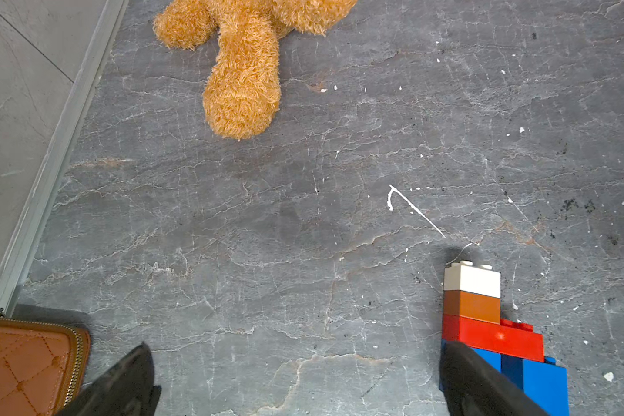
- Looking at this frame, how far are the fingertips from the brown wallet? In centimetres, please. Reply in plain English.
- The brown wallet sits 28 centimeters from the gripper's fingertips.
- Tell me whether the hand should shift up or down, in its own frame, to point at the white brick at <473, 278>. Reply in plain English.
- In the tool frame, pointing straight at the white brick at <473, 278> requires the gripper to move down.
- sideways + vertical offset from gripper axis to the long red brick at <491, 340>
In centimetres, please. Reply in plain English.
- The sideways and vertical offset from the gripper's axis to the long red brick at <491, 340> is 15 centimeters right and 10 centimeters down.
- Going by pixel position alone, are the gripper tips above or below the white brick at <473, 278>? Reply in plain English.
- In the picture, the gripper tips are below the white brick at <473, 278>.
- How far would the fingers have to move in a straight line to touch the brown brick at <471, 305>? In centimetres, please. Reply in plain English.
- The separation between the fingertips and the brown brick at <471, 305> measures 20 centimeters.
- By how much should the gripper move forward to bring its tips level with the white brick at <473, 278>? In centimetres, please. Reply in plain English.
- Only counting the approach direction, the white brick at <473, 278> is forward of the fingertip plane by 12 centimeters.
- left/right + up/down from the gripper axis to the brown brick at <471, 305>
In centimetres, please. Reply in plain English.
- The sideways and vertical offset from the gripper's axis to the brown brick at <471, 305> is 14 centimeters right and 9 centimeters down.
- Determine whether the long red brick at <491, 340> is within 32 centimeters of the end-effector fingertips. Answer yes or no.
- Yes
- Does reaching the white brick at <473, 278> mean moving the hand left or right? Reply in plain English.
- In the photo, the white brick at <473, 278> is found to the right of the gripper.
